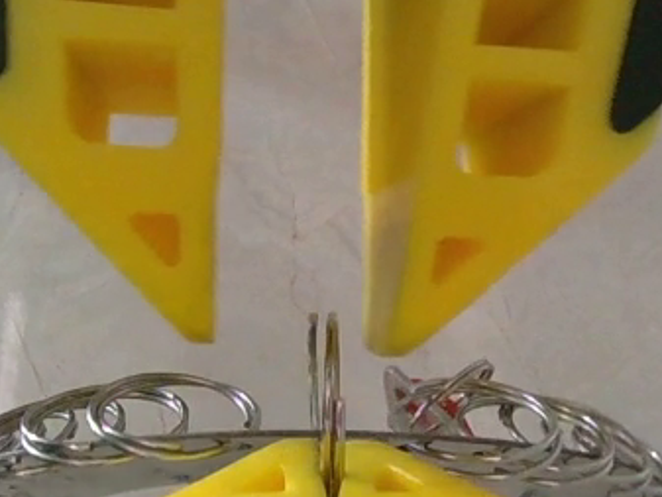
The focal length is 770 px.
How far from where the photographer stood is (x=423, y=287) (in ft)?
0.286

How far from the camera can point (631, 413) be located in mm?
321

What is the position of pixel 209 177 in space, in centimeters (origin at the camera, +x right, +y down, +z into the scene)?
(-1.2, -0.7, 7.9)

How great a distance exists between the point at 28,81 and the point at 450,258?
0.048 m

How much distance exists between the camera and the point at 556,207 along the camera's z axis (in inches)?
3.34

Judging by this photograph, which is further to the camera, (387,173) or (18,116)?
(387,173)

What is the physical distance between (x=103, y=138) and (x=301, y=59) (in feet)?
1.078

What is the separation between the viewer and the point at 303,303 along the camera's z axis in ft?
1.104

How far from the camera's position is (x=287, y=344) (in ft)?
1.074

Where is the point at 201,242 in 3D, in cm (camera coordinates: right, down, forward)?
(-1.4, -0.1, 8.1)

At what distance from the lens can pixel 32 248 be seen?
0.341m

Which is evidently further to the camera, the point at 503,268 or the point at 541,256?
the point at 541,256

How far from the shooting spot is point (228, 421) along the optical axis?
311 millimetres

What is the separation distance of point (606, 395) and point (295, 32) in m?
0.237

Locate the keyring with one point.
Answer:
[144,423]

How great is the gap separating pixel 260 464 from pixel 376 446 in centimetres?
1.4

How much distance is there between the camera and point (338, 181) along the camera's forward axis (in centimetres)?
36.6
